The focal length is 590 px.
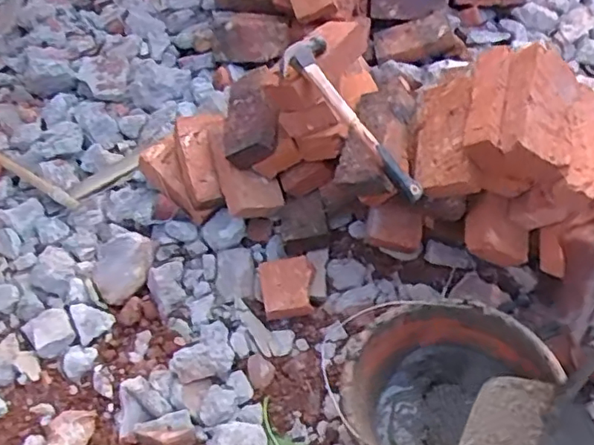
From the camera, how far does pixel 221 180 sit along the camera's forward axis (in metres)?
0.929

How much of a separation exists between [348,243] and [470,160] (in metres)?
0.289

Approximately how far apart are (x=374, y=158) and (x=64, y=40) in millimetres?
800

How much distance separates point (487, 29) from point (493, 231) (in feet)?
1.999

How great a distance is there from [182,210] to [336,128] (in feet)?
0.973

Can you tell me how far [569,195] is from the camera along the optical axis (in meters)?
0.736

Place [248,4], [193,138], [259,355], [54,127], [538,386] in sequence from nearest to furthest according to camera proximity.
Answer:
1. [538,386]
2. [259,355]
3. [193,138]
4. [54,127]
5. [248,4]

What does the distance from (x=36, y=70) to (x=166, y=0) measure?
1.060ft

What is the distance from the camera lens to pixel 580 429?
36.7cm

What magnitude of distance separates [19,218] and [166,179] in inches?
10.44

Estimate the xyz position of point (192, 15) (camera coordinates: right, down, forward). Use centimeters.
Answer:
(-22.3, -44.0, 126.1)

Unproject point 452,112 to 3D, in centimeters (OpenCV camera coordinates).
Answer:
(20.9, -14.7, 79.2)

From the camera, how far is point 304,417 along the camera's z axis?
83.1cm

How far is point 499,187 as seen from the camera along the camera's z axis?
802 mm

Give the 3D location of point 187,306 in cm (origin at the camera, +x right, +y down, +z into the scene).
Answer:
(-17.0, 13.0, 91.6)

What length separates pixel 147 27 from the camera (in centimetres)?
123.7

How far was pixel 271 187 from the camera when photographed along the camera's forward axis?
3.032 feet

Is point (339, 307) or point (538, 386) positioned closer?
point (538, 386)

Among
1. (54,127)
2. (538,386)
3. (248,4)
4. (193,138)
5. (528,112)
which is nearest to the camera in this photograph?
(538,386)

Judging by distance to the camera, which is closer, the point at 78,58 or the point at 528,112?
the point at 528,112

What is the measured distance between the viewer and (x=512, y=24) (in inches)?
48.72

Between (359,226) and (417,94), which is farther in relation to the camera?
(417,94)

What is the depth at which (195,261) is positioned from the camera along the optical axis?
0.952m
